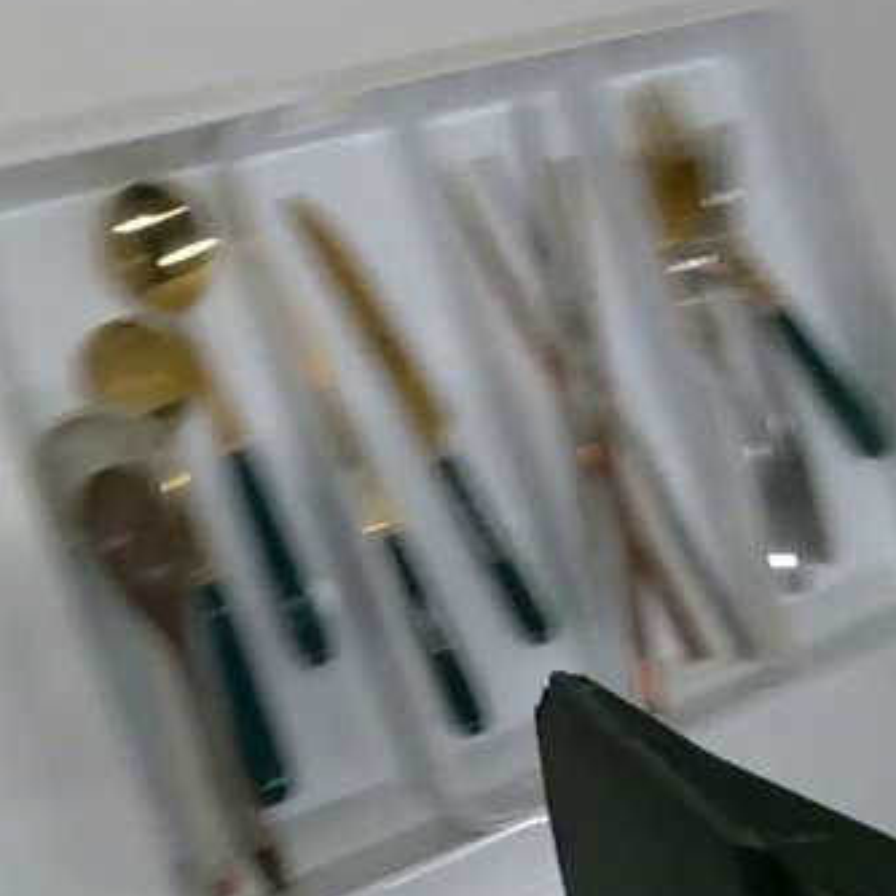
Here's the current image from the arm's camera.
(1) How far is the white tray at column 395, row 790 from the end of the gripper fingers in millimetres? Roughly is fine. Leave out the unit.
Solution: 258
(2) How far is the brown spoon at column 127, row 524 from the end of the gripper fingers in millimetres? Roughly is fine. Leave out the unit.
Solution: 206
